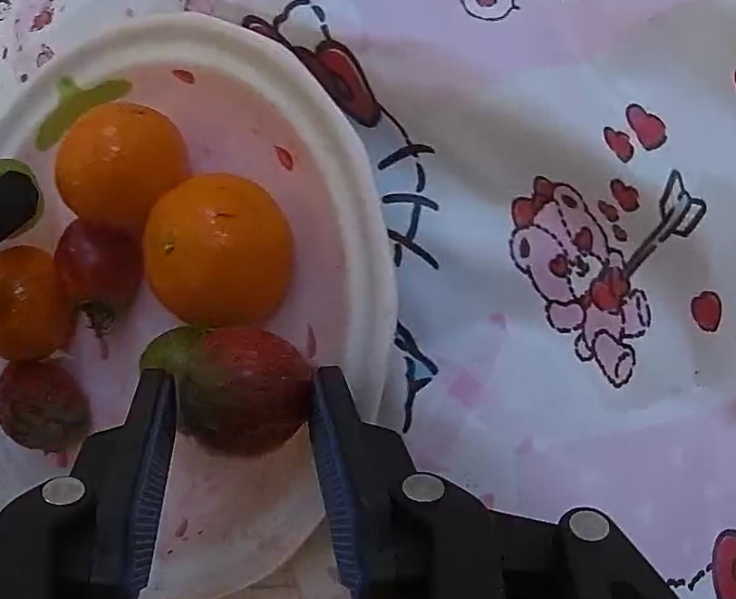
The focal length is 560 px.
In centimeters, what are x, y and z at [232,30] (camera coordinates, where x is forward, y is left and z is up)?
(14.7, 3.7, 7.9)

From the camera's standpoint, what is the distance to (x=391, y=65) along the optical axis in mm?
133

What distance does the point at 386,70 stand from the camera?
0.437 feet

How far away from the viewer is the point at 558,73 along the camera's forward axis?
0.120m

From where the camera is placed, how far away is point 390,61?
13.3 cm

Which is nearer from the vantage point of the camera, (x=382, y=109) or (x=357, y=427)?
(x=357, y=427)

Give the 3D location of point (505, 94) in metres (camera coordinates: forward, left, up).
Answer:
(0.125, -0.034, 0.047)

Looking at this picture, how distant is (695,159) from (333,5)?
100 millimetres

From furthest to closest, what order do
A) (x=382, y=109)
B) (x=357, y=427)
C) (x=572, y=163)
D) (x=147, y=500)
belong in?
(x=382, y=109)
(x=572, y=163)
(x=357, y=427)
(x=147, y=500)

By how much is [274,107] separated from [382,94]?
0.034m

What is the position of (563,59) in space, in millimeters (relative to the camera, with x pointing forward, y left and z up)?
(119, -49, 54)

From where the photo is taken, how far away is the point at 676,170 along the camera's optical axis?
0.359ft

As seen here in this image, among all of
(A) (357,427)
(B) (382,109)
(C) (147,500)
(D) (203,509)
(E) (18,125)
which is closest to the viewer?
(C) (147,500)

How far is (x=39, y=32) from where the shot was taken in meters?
0.189

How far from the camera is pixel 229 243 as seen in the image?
13.9cm

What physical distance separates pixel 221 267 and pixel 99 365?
0.085 metres

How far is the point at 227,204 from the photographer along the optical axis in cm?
14.1

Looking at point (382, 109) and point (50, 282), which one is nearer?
point (382, 109)

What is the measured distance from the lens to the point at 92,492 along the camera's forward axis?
0.238 ft

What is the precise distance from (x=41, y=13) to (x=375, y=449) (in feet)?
0.751

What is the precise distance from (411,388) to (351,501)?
0.060m

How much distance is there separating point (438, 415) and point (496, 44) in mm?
91

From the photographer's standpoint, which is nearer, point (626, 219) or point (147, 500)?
point (147, 500)
